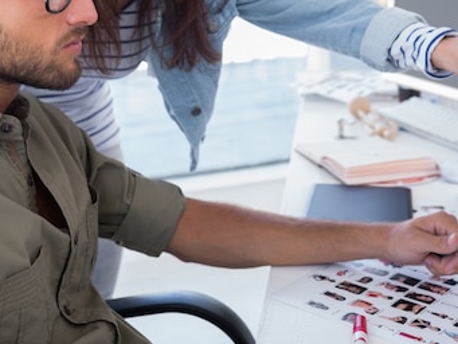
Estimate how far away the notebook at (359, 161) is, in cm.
174.9
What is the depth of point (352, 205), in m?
1.571
